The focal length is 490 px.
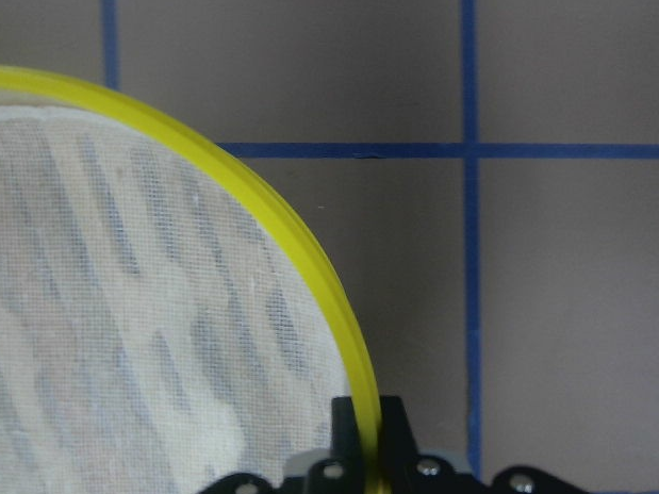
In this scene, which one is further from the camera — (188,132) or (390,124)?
(390,124)

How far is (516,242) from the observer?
325mm

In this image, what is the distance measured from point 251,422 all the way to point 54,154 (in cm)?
12.4

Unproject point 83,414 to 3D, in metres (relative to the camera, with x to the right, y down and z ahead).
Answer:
(-0.096, 0.065, 0.193)

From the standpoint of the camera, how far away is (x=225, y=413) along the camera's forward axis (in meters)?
0.19

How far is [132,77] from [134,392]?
8.61 inches

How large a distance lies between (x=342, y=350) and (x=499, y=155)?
23.2cm

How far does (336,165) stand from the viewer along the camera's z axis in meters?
0.33

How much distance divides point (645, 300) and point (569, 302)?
0.05 metres

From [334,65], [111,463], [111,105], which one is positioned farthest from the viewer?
[334,65]

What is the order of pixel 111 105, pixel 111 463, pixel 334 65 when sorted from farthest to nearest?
pixel 334 65 → pixel 111 463 → pixel 111 105

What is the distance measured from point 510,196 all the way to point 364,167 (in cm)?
9.8

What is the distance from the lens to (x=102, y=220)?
0.628 ft

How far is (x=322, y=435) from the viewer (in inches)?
7.08

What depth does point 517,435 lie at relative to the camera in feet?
1.09

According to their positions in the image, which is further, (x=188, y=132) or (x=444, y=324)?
(x=444, y=324)

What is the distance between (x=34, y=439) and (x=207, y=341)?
7.8 centimetres

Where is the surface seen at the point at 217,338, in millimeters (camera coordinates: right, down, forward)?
(-43, 35, 191)

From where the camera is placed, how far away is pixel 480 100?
0.32 m

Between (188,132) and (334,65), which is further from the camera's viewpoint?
(334,65)

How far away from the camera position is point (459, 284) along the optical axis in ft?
1.07

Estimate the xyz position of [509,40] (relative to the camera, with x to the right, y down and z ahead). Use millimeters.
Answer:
(118, -135, 320)

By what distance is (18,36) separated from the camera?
320 mm
